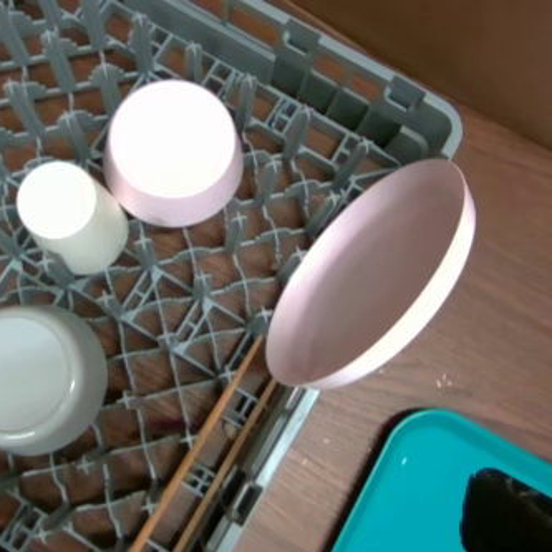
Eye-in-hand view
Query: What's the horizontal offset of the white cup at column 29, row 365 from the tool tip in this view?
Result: left 12.6 centimetres
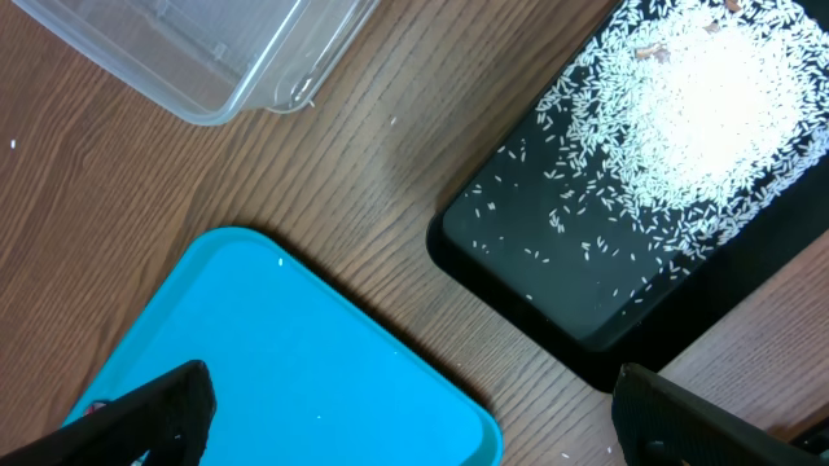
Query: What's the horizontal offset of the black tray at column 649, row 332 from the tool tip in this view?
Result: right 17.7 centimetres
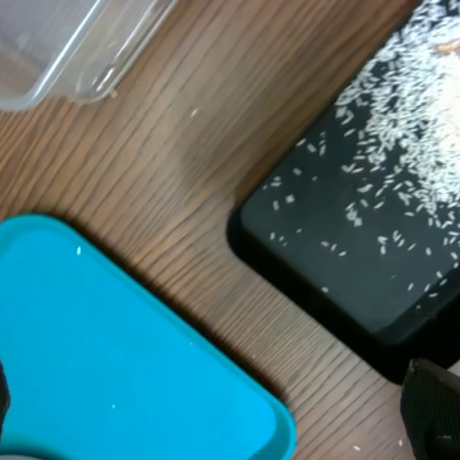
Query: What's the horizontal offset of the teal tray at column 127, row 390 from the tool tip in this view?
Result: left 6.6 centimetres
